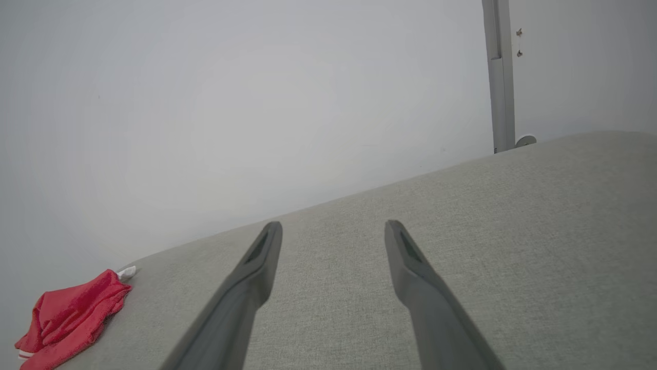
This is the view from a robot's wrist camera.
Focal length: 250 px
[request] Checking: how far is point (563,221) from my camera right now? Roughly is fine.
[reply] ~241 mm
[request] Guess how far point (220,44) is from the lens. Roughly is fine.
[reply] ~510 mm
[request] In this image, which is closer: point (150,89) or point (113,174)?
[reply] point (150,89)
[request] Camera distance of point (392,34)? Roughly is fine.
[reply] ~487 mm
